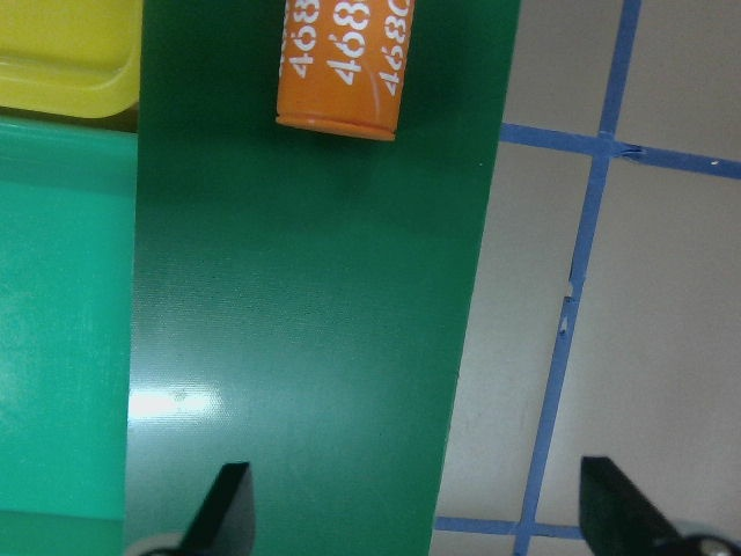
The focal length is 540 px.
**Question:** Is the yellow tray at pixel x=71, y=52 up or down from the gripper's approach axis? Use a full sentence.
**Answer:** To aim directly at the yellow tray at pixel x=71, y=52, the end effector must shift, in its own frame, up.

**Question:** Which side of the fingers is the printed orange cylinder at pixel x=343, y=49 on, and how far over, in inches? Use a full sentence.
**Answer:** Measured left/right from the fingertips, the printed orange cylinder at pixel x=343, y=49 sits 0.9 in left.

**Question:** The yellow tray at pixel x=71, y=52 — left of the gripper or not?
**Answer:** Yes.

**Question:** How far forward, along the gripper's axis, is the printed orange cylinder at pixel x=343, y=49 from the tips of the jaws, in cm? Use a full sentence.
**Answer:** The remaining forward travel before the fingers are even with the printed orange cylinder at pixel x=343, y=49 is 3.2 cm.

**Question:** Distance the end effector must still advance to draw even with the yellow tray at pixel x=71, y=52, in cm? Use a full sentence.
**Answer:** The fingertips would draw even with the yellow tray at pixel x=71, y=52 after a forward move of 13.3 cm.

